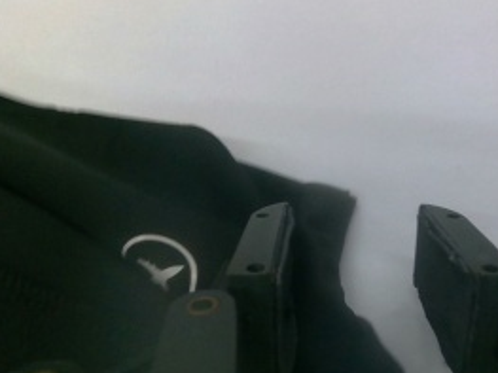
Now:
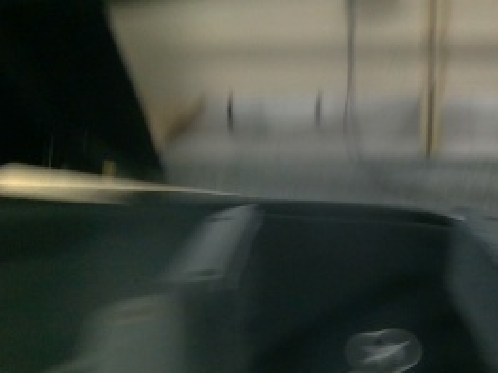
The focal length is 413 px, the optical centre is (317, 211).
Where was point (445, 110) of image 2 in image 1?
out of view
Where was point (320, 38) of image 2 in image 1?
out of view
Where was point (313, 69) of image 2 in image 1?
out of view
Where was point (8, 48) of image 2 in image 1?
out of view
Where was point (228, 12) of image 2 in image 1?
out of view
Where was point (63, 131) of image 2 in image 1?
out of view
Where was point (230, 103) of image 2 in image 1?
out of view
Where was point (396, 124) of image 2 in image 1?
out of view
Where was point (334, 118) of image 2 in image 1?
out of view
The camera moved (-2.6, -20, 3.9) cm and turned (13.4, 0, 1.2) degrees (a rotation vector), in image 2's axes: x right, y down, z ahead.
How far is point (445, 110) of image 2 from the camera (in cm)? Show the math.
Same point in image 1: out of view, so can't triangulate
Depth by eye ~ 128.7 cm
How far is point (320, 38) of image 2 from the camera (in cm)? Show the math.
Same point in image 1: out of view, so can't triangulate
Depth by eye ~ 115.9 cm
